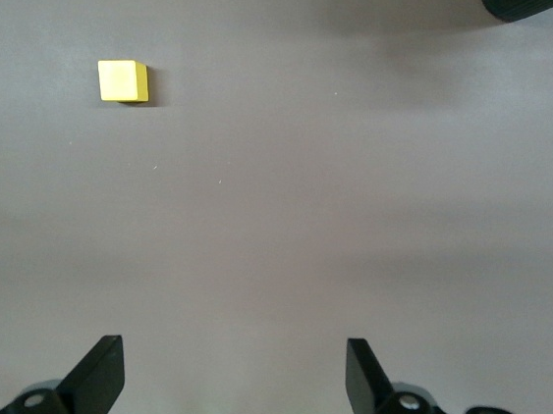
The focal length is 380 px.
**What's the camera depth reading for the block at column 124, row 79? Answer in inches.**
18.9 in

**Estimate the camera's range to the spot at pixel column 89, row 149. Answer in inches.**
21.8 in

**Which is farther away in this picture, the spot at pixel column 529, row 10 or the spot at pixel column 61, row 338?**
The spot at pixel column 61, row 338

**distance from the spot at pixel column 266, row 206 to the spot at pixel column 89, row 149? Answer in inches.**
10.9 in

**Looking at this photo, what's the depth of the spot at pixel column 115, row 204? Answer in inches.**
22.5 in

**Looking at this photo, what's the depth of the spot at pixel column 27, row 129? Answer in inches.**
21.4 in

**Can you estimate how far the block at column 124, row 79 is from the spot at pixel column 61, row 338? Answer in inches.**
17.5 in

